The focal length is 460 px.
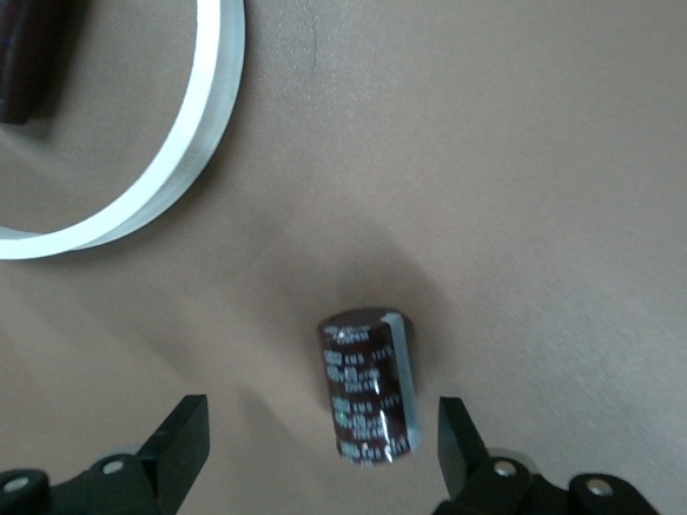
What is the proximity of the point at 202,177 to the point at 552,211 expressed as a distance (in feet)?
0.42

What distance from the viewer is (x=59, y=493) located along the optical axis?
0.11 metres

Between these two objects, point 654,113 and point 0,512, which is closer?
point 0,512

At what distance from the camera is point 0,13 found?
0.503ft

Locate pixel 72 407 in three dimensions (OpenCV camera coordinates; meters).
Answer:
(-0.112, 0.062, 0.190)

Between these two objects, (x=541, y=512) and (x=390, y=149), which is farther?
(x=390, y=149)

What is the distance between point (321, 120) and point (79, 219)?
10.2cm

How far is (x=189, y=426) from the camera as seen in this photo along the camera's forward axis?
137mm

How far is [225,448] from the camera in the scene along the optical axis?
0.19 m

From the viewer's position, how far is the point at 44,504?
0.334ft

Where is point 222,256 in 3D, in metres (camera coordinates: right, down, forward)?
(-0.046, 0.000, 0.174)

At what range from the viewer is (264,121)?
165 mm

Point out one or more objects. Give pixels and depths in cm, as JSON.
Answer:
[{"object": "electrolytic capacitor", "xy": [368, 384], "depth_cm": 15.1}]

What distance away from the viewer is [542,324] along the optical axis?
165 mm

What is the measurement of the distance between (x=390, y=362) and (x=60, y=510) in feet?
0.31

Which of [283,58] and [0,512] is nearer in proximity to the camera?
[0,512]

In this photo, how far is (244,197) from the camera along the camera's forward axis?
17.0 centimetres

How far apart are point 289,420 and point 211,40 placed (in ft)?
0.46
